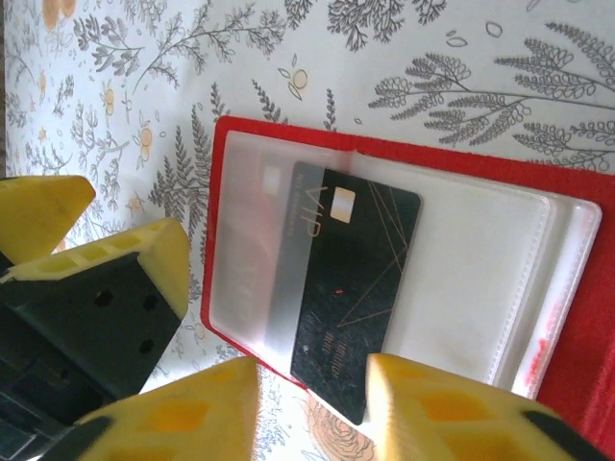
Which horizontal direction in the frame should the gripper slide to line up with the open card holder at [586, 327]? right
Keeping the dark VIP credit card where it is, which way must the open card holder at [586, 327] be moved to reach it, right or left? left
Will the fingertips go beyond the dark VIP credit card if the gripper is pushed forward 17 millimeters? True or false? false
